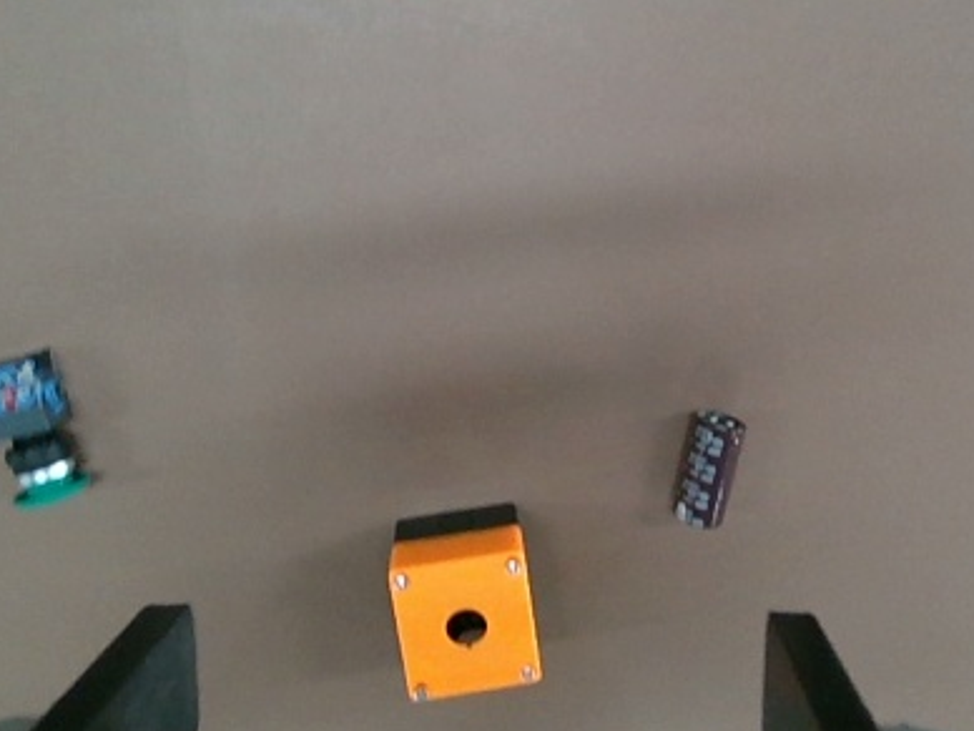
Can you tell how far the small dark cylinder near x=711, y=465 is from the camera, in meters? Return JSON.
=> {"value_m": 0.550}
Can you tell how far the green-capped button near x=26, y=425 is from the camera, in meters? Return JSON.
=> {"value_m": 0.500}
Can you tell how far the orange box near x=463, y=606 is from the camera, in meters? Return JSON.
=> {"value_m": 0.513}
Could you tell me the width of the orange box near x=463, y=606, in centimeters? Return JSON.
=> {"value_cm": 7.5}
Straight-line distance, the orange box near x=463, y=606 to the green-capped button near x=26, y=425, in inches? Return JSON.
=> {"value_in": 9.7}
